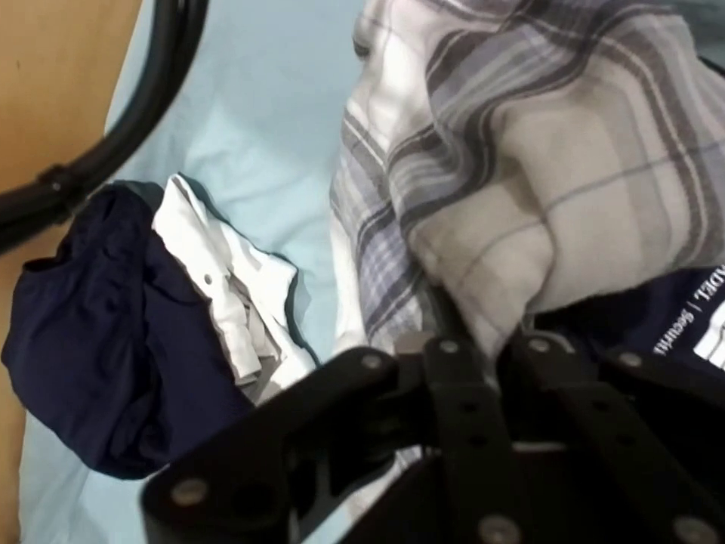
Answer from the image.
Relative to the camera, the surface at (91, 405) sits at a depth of 45cm.
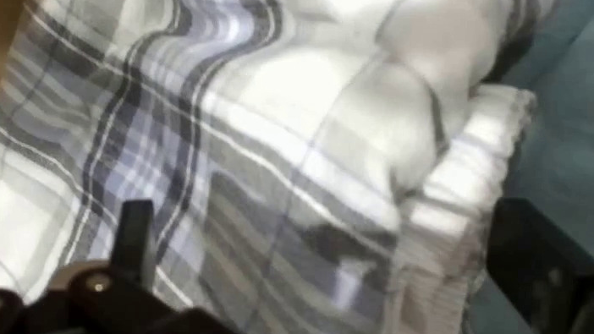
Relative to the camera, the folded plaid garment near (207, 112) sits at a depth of 19cm.
